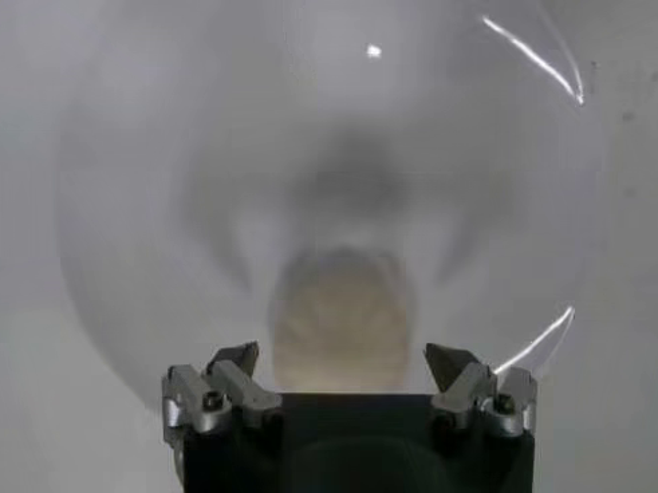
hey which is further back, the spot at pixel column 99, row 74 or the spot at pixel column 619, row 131 the spot at pixel column 619, row 131
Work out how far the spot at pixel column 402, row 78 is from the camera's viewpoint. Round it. 10 inches
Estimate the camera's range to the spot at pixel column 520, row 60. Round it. 10 inches
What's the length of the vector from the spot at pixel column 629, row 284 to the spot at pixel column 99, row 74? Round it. 14 inches
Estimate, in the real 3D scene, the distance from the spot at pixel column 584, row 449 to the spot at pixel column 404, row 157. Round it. 9 inches
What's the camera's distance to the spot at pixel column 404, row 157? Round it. 10 inches
